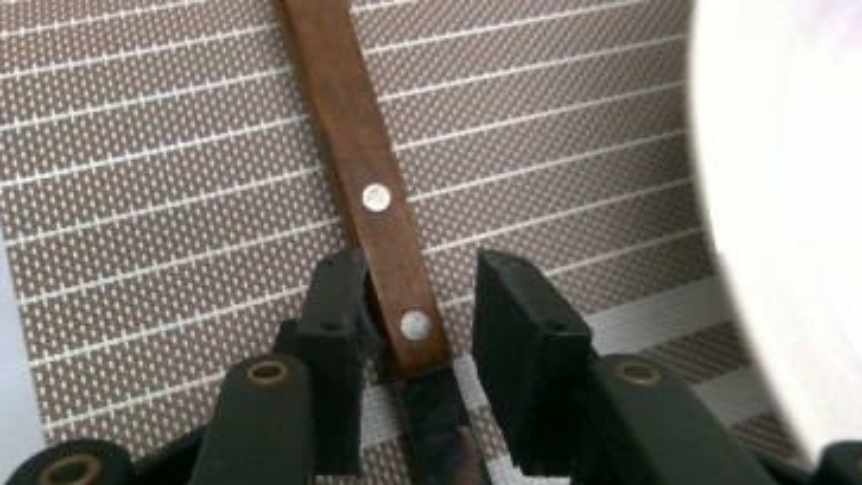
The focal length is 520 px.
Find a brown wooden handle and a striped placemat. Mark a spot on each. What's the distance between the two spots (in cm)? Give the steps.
Brown wooden handle: pixel (331, 70), depth ~ 10.2 cm
Striped placemat: pixel (169, 222), depth ~ 11.2 cm
Difference in the image plane ~ 4.6 cm
Depth difference = 11.2 - 10.2 = 1.0 cm
Distance = sqrt(difference in the image plane**2 + depth difference**2) = sqrt(4.6**2 + 1.0**2) = 4.7 cm
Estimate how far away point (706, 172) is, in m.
0.089
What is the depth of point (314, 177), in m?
0.118
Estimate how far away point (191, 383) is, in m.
0.106
